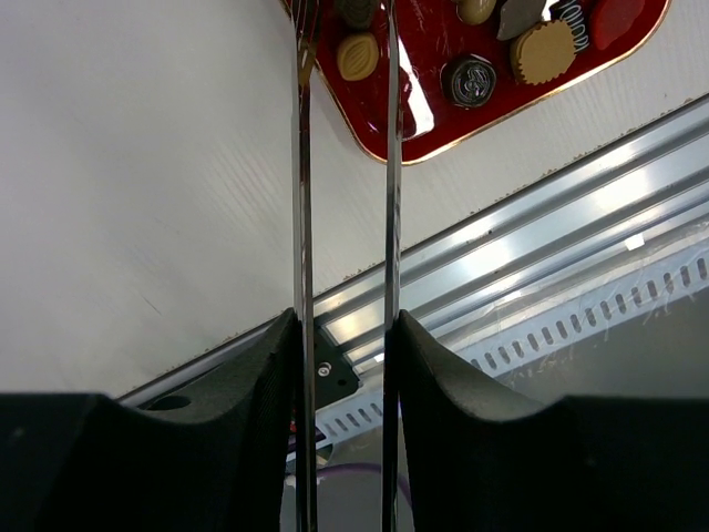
Q: What's the z-distance of the point at (624, 65) from the camera, in cm? Answer in JSON.
A: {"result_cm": 23.4}
Q: does the point at (380, 421) exceed 60 cm in distance from the camera
Answer in JSON.
A: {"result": false}
Q: How far away does the point at (360, 406) sit from the point where this was shot, in cm? Answer in JSON.
A: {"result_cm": 34.9}
Q: dist the point at (624, 65) to the point at (380, 421), in cm? Answer in JSON.
A: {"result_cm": 29.5}
Q: Depth to the point at (31, 320), please. [cm] Answer in JSON.
A: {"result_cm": 31.3}
Q: Between the point at (31, 320) and the point at (408, 184), how far is it, in cm? Answer in JSON.
A: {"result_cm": 28.6}
Q: Please tell me the depth of the point at (83, 379) as seen from the camera. [cm] Answer in JSON.
A: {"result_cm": 34.0}
